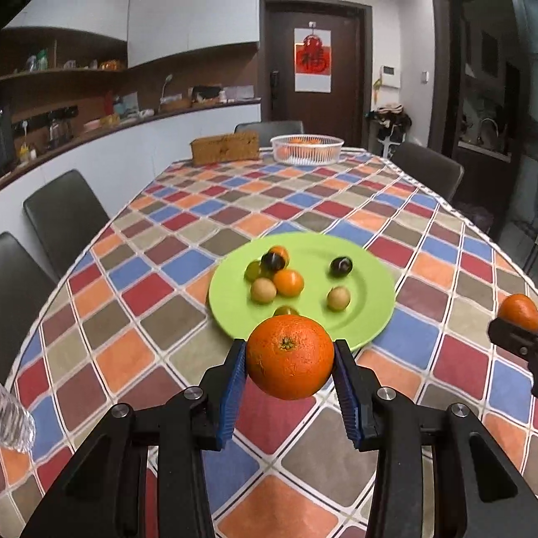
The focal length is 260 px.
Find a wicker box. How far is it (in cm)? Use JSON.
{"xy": [240, 146], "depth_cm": 83.3}
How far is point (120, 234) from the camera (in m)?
0.46
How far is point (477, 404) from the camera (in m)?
0.18
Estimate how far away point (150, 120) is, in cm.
144.1
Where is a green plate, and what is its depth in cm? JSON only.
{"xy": [369, 282], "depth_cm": 30.7}
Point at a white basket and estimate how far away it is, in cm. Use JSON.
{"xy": [300, 154], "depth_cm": 79.0}
